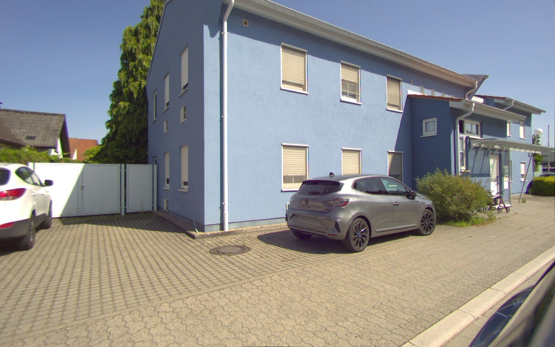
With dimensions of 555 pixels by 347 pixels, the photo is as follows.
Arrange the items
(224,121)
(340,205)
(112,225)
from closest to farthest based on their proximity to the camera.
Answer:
(340,205) → (224,121) → (112,225)

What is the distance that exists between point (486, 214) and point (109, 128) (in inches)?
667

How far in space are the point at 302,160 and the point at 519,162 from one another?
17998 millimetres

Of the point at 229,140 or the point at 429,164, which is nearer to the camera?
the point at 229,140

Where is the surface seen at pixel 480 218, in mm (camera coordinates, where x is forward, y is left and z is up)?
(8795, -6331, -1416)

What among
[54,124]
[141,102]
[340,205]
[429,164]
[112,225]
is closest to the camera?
[340,205]

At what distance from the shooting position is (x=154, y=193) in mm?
11441

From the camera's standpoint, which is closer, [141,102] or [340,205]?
[340,205]

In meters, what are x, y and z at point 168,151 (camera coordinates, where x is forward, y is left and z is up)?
(10.23, 3.77, 0.65)

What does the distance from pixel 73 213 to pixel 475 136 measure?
1506 centimetres

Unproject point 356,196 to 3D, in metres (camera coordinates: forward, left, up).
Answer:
(5.56, -1.60, -0.49)

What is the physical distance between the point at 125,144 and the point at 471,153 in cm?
1526

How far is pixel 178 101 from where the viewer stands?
8.87 m

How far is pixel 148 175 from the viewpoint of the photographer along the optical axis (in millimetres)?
11344

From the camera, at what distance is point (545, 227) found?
7812 mm

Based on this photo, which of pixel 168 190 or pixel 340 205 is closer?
pixel 340 205

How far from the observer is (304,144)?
8.41 metres

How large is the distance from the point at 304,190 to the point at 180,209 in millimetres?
4520

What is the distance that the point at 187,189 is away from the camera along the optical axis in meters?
7.92

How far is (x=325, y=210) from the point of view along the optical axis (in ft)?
17.5

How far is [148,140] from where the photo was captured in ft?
45.0

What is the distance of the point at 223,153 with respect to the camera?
7.04 m

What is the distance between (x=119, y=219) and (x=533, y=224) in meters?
12.4
